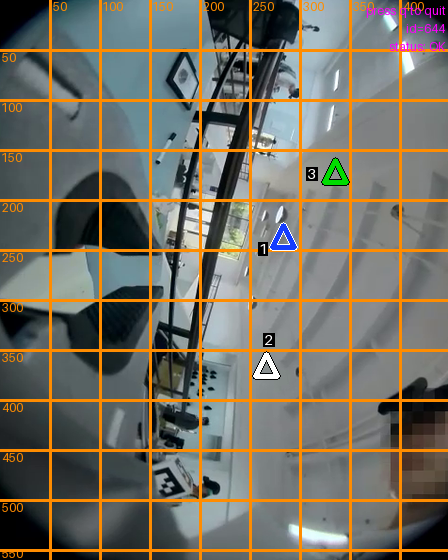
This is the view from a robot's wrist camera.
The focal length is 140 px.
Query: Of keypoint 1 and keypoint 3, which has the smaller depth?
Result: keypoint 3
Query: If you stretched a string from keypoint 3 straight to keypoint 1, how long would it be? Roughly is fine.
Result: 3.2 m
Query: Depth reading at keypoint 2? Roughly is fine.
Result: 4.1 m
